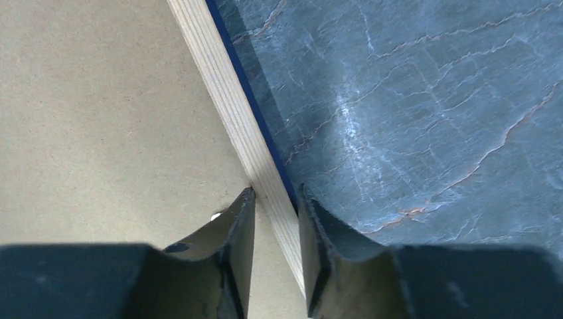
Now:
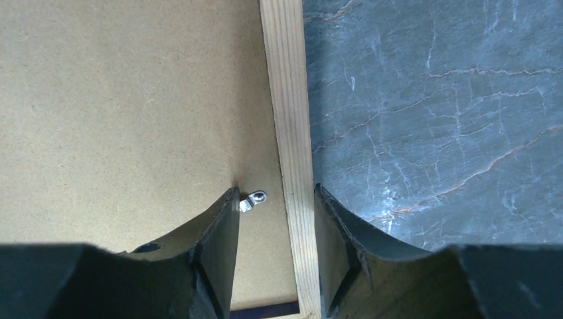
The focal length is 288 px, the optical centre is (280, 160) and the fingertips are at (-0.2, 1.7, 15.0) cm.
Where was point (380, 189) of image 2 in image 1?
[375, 189]
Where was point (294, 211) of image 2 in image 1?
[274, 216]
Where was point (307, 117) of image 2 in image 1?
[253, 117]
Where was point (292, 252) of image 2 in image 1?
[289, 266]
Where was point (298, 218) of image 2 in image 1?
[282, 225]
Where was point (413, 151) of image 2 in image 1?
[395, 139]
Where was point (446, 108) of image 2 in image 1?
[412, 85]
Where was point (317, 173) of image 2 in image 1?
[298, 181]
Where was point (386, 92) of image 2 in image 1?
[338, 83]
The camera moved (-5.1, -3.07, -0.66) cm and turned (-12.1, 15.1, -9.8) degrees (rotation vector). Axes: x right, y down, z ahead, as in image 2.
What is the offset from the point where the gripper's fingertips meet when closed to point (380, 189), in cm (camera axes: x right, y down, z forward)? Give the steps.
In image 1: (375, 189)
Lens distortion: small
Corrected for the turn = (375, 189) rotated by (12.1, -15.1, 9.8) degrees = (295, 137)
Parallax in x = 295 - 380 = -85 px
Pixels from centre = 295 - 280 = 15 px
Depth = (focal length * move right - pixels from centre * move ahead) / parallax = (288 * (-5.1) - 15 * (-0.66)) / (-85) = (-1468.8 - (-9.9)) / (-85) = -1458.9 / (-85) = 17.2 cm
Right of the camera = (x - centre x) * depth / focal length = (380 - 280) * 17.2 / 288 = 6.0 cm
Down from the camera = (y - centre y) * depth / focal length = (189 - 160) * 17.2 / 288 = 1.7 cm
From the fingertips = (right, down, depth) - fingertips = (6.0, 1.7, 17.2) - (-0.2, 1.7, 15.0) = (6.2, 0.0, 2.2) cm
Between the fingers? no
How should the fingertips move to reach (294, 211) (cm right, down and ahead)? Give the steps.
In image 1: (274, 216)
Lens distortion: small
Corrected for the turn = (274, 216) rotated by (12.1, -15.1, 9.8) degrees = (192, 147)
Parallax in x = 192 - 294 = -102 px
Pixels from centre = 192 - 280 = -88 px
Depth = (focal length * move right - pixels from centre * move ahead) / parallax = (288 * (-5.1) - (-88) * (-0.66)) / (-102) = (-1468.8 - 58.08) / (-102) = -1526.88 / (-102) = 15.0 cm
Right of the camera = (x - centre x) * depth / focal length = (294 - 280) * 15.0 / 288 = 0.7 cm
Down from the camera = (y - centre y) * depth / focal length = (211 - 160) * 15.0 / 288 = 2.7 cm
From the fingertips = (right, down, depth) - fingertips = (0.7, 2.7, 15.0) - (-0.2, 1.7, 15.0) = (0.9, 1.0, 0.0) cm
Between the fingers? yes
